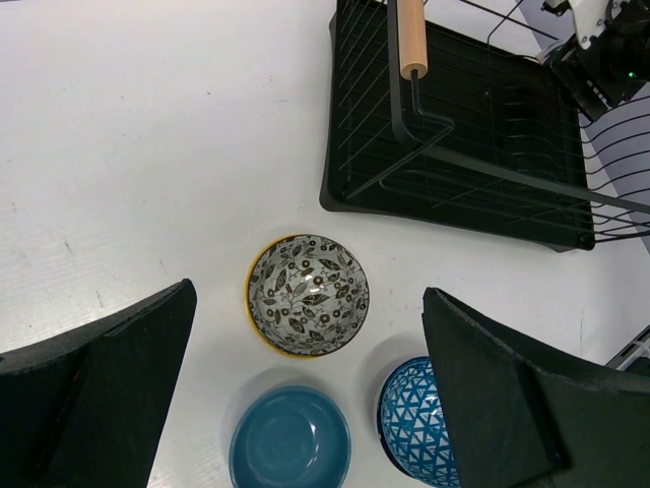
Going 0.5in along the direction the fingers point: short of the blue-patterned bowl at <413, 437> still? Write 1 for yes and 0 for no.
1
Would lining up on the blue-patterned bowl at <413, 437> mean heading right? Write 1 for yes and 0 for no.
1
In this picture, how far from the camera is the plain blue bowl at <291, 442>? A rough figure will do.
16in
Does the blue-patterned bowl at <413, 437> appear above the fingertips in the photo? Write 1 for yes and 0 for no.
0
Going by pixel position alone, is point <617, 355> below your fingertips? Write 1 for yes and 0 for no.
1
